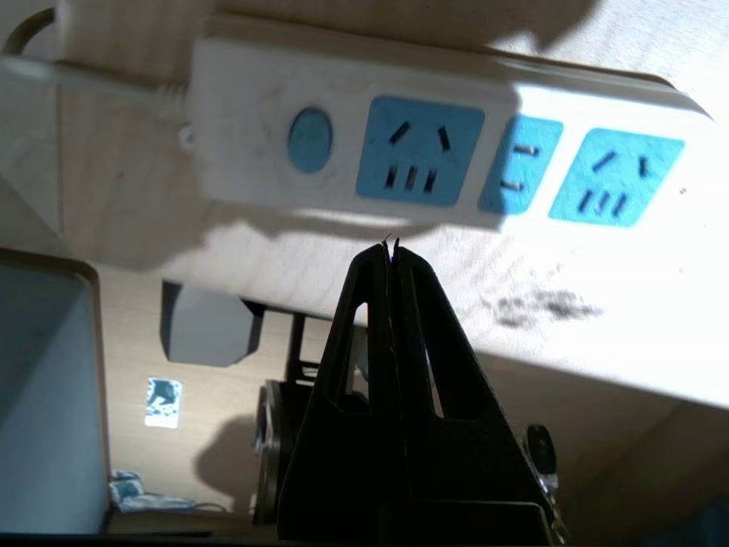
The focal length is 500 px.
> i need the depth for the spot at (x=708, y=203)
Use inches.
7.9
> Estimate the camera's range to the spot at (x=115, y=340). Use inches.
50.4
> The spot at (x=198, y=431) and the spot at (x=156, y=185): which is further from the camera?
spot at (x=198, y=431)
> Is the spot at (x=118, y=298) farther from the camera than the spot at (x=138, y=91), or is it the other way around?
spot at (x=118, y=298)
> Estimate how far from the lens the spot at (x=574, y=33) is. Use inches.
6.2
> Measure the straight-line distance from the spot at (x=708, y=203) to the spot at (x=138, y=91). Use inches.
8.6
